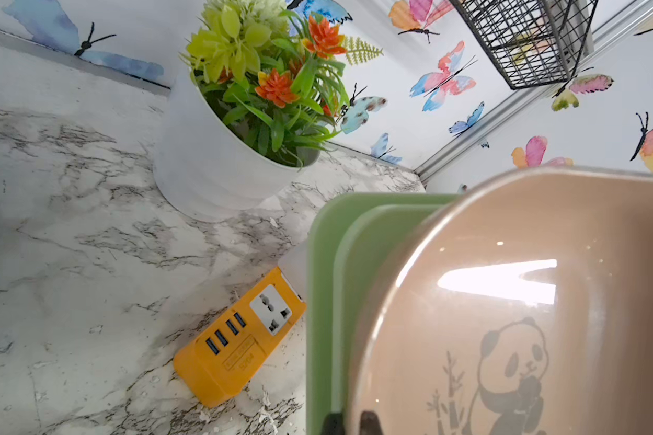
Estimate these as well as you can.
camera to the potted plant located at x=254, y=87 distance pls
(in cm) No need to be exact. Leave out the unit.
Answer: 25
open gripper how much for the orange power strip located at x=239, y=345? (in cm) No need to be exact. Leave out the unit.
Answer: 5
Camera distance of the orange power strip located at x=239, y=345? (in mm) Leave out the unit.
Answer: 274
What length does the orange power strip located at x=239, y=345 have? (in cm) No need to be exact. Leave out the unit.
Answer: 12
